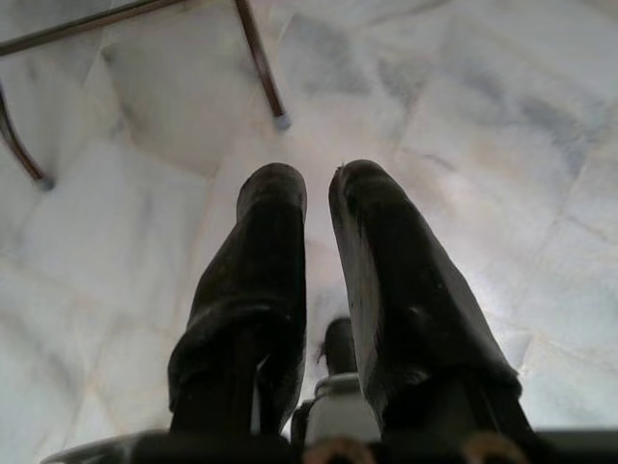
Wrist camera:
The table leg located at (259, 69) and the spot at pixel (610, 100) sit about 56 centimetres from each other.
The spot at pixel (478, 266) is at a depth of 62 centimetres.
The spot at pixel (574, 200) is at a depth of 61 centimetres.
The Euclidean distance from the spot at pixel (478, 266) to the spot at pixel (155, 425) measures 60 centimetres.
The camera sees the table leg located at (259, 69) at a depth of 61 centimetres.
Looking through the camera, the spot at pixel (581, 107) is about 62 centimetres away.
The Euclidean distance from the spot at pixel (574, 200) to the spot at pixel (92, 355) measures 85 centimetres.
